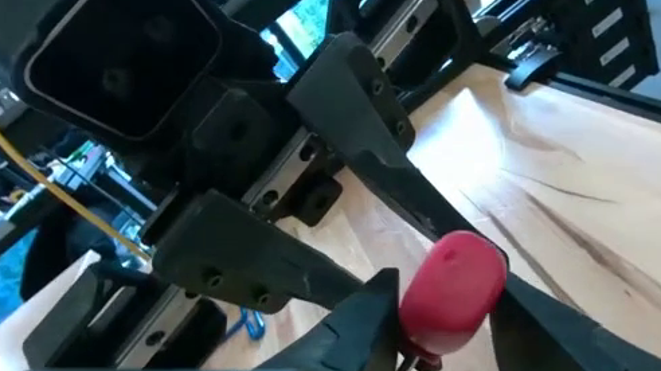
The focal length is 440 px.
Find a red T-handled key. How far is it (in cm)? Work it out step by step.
Position in the image: (449, 300)
Endpoints: (406, 294), (471, 337)
Apparent span = sqrt((471 - 406)**2 + (337 - 294)**2) = 78 px
Actual span ~ 1.5 cm
Depth = focal length * actual span / apparent span = 440 * 1.5 / 78 = 8.5 cm
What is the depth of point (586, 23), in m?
0.540
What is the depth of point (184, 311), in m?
0.145
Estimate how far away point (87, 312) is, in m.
0.125
